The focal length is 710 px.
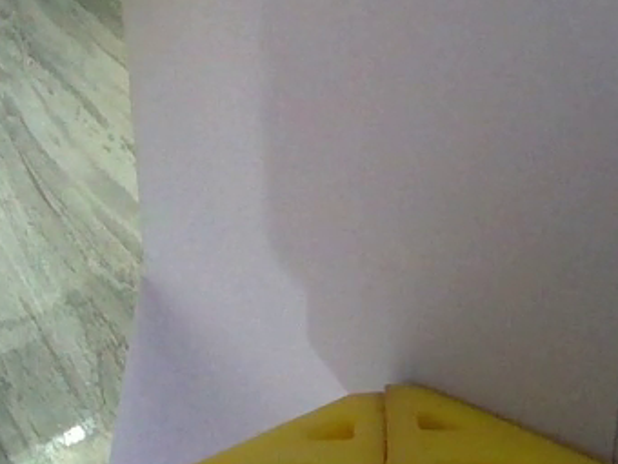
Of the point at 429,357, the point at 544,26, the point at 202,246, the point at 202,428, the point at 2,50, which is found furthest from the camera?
the point at 2,50

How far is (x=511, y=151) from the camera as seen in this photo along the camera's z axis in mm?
69

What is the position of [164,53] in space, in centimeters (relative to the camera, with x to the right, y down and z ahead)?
(-2.4, -2.9, 11.7)

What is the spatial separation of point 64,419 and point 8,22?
124mm

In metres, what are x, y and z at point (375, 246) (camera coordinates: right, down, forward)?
(0.008, 0.002, 0.090)

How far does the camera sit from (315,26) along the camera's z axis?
0.09 m

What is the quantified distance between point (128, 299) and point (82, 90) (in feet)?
0.15

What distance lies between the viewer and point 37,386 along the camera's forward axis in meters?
0.25

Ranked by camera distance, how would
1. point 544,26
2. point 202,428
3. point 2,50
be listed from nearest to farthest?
point 544,26, point 202,428, point 2,50

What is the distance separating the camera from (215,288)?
12.6 centimetres

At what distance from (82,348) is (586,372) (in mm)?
157

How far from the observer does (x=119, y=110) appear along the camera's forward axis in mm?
139

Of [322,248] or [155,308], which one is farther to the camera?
[155,308]

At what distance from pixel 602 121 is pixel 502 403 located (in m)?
0.04

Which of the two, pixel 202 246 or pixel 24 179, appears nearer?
pixel 202 246

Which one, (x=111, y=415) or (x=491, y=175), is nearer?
(x=491, y=175)

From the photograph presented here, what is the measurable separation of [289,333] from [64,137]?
84mm

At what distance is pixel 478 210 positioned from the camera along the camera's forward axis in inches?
2.95

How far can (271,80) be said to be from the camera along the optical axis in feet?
0.32

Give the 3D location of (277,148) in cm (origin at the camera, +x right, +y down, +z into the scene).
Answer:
(-0.4, -1.2, 10.0)

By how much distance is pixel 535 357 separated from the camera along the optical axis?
7.5 centimetres

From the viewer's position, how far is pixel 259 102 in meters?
0.10
